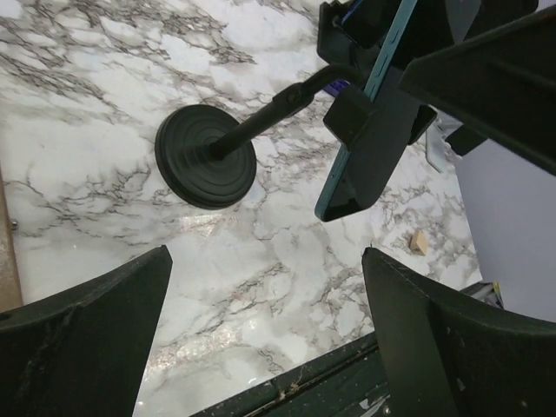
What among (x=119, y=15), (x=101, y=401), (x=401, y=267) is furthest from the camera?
(x=119, y=15)

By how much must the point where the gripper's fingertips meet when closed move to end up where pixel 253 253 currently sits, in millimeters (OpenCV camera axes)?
(-24, 26, 227)

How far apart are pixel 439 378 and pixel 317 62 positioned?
0.527 meters

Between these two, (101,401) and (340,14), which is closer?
(101,401)

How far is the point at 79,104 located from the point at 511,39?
311mm

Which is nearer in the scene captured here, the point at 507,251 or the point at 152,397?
the point at 152,397

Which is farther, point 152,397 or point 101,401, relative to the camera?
point 152,397

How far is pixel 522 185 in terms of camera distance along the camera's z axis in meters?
0.724

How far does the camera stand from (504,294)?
2.522 ft

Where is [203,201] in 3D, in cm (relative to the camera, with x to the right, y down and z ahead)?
(-7.6, -1.1, 33.9)

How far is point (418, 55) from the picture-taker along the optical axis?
182 mm

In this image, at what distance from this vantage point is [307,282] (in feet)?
1.375

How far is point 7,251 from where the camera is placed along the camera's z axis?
8.76 inches

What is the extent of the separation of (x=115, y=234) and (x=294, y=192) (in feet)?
0.729

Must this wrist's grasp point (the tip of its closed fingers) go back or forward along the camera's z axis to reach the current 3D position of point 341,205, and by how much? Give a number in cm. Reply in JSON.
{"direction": "forward", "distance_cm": 7.1}

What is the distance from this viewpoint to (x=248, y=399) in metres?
0.339

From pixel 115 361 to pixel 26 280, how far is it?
0.648ft

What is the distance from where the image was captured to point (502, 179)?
0.752m

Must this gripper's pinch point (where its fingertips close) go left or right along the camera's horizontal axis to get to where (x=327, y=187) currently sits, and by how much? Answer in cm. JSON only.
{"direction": "right", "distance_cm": 3.4}

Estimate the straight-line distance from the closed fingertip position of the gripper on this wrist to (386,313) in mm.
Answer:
56

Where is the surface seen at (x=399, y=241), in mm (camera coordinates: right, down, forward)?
(199, 49, 569)

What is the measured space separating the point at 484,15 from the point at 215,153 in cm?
41.8

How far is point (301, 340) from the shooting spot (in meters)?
0.394

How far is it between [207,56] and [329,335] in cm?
36.6

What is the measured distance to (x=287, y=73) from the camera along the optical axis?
0.478 meters

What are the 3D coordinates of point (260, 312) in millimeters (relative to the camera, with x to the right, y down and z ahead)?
(-22, 107, 366)

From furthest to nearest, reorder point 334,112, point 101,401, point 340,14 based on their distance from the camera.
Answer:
point 340,14, point 334,112, point 101,401
